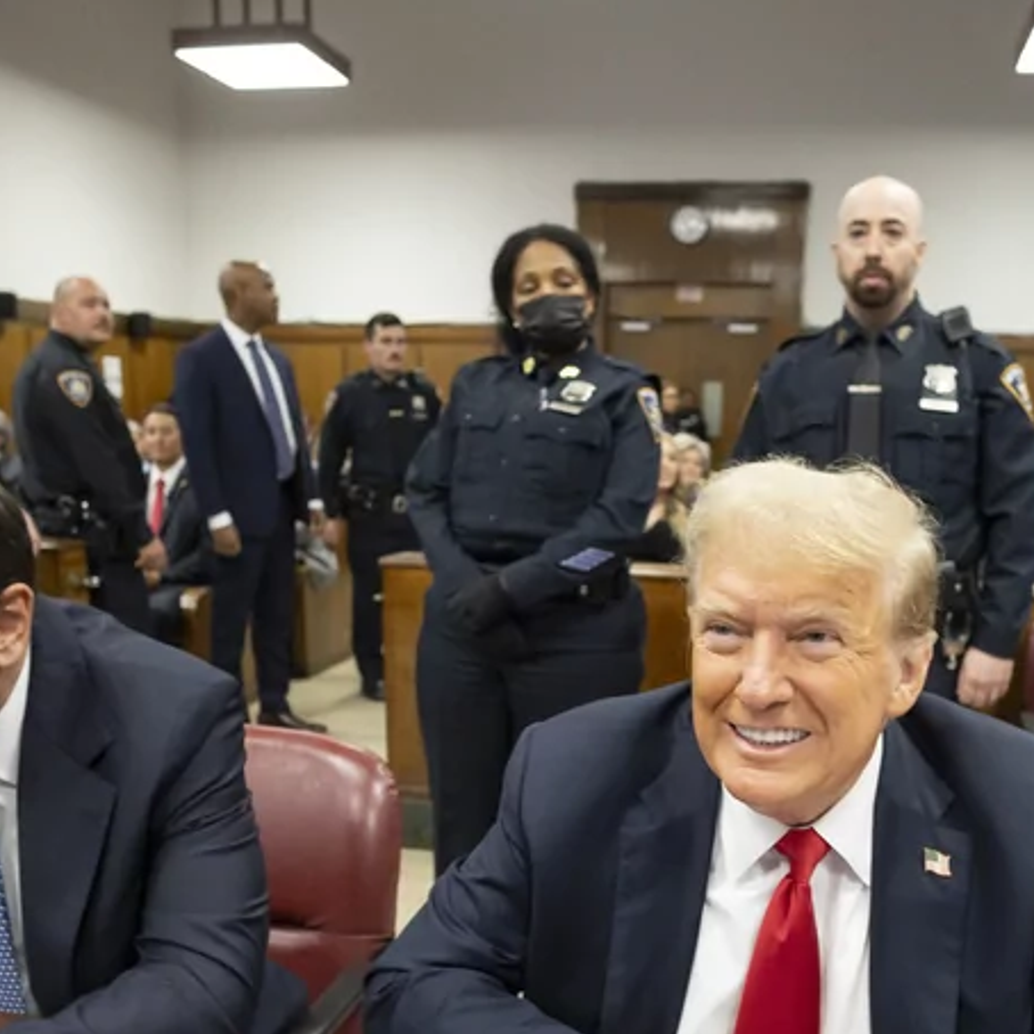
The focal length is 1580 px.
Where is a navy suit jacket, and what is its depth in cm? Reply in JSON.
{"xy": [946, 959], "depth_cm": 123.1}
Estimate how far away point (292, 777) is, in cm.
163.1
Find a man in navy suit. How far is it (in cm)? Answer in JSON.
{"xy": [795, 921], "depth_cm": 123.3}
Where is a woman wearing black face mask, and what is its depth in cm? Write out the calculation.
Location: (529, 534)
Edge pixels: (454, 864), (570, 233)
Size in the image = sqrt((570 - 454)**2 + (864 - 233)**2) = 642 px
True size ~ 113.9 cm
Distance = focal length * true size / size in the image = 1580 * 113.9 / 642 = 280.3 cm
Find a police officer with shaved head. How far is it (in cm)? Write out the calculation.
Location: (918, 431)
Edge pixels: (843, 197), (1012, 677)
Size in the image = sqrt((1012 - 843)**2 + (677 - 197)**2) = 509 px
True size ~ 87.5 cm
Distance = focal length * true size / size in the image = 1580 * 87.5 / 509 = 271.6 cm
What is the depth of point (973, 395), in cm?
271.1
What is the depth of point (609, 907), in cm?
129.7
